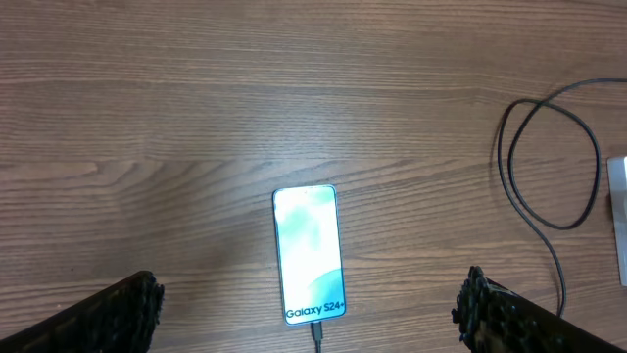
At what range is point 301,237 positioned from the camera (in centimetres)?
37.5

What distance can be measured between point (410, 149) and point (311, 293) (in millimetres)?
225

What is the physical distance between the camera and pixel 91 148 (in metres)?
0.336

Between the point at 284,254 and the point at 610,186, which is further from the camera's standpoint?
the point at 610,186

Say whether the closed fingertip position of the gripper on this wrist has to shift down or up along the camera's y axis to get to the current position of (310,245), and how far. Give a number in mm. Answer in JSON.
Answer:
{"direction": "down", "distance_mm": 47}

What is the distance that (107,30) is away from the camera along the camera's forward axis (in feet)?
1.137

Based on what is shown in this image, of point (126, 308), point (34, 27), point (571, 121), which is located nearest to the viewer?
point (126, 308)

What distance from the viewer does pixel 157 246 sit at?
0.345 metres

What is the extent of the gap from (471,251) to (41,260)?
509 mm

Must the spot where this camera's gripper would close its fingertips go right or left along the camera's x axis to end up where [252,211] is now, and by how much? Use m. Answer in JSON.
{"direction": "left", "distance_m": 0.071}

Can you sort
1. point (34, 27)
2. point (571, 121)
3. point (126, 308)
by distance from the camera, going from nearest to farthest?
point (126, 308) < point (34, 27) < point (571, 121)

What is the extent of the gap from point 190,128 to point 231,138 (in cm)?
4.7

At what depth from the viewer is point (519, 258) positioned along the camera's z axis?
458 millimetres

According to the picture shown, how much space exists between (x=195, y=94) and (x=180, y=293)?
0.223 meters

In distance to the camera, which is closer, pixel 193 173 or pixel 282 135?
pixel 193 173

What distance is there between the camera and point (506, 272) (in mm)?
450

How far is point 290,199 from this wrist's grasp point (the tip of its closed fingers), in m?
0.281

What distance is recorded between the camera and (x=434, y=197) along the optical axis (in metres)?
0.430

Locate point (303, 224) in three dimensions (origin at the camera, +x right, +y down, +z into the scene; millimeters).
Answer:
(-13, 55, 376)

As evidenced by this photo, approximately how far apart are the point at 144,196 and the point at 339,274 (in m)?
0.238

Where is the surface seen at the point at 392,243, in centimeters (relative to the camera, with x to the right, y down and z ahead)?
(10.1, 8.6, 41.1)

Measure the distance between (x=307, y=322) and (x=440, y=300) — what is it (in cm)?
18.4

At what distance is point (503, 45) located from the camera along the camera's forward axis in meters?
0.475

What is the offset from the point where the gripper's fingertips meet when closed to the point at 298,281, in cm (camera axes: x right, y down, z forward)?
(-1.8, 8.8, 27.6)

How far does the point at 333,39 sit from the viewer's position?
1.344 ft

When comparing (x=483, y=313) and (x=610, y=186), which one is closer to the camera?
(x=483, y=313)

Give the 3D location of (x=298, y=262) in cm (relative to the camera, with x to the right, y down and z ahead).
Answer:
(-1.9, 9.9, 37.2)
